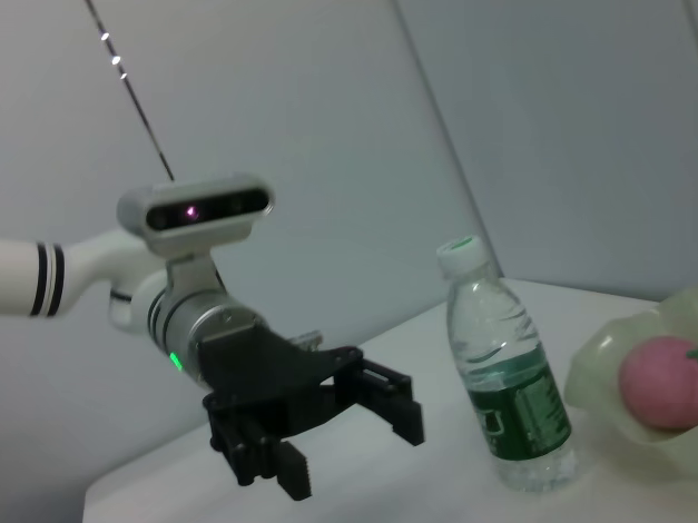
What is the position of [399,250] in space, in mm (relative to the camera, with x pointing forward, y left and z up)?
(905, -67, 14)

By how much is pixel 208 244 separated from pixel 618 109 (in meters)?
0.41

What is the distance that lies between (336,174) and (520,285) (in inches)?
10.95

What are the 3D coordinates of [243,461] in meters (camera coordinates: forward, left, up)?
(0.324, 0.051, -0.096)

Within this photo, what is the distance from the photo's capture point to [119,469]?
0.80m

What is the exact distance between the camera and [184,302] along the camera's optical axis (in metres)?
0.44

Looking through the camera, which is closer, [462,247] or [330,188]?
[462,247]

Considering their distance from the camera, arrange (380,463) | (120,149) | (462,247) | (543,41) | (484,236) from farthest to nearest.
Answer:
(484,236), (120,149), (543,41), (380,463), (462,247)

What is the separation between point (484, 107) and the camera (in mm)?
799

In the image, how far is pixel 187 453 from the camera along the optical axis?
75.7 centimetres

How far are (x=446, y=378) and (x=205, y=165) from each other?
0.38 metres

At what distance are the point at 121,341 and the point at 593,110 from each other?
57.4cm

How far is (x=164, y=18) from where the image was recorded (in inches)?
30.68

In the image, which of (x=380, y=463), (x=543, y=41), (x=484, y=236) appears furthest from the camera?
(x=484, y=236)

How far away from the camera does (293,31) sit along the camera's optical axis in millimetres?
826

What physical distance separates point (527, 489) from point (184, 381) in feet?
1.60

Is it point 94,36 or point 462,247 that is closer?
point 462,247

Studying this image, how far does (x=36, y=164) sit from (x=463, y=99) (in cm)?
49.8

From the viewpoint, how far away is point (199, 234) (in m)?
0.40

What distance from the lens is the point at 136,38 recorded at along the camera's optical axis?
772 mm

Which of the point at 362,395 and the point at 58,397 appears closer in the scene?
the point at 362,395

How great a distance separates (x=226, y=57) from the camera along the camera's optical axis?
2.639 ft

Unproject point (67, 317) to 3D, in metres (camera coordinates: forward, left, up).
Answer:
(0.774, 0.319, -0.064)
